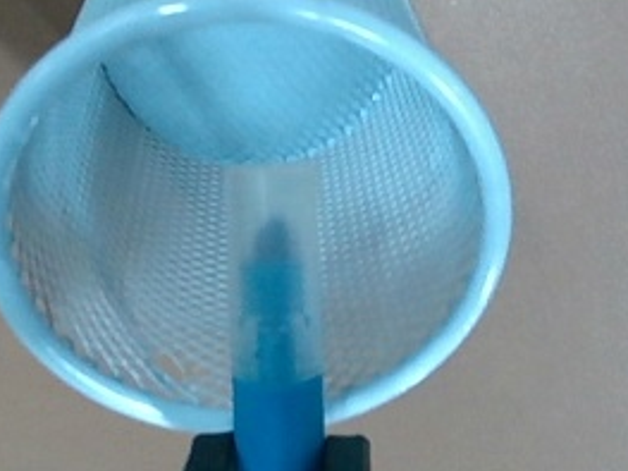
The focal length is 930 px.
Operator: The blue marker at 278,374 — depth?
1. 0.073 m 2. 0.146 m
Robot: 2
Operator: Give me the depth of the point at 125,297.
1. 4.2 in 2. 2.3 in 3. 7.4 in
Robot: 3
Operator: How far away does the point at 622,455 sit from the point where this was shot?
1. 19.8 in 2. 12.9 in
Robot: 2
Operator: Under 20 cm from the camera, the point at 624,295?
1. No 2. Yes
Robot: 1
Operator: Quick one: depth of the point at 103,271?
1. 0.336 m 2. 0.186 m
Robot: 2
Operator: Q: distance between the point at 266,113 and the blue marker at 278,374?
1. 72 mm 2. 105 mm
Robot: 2
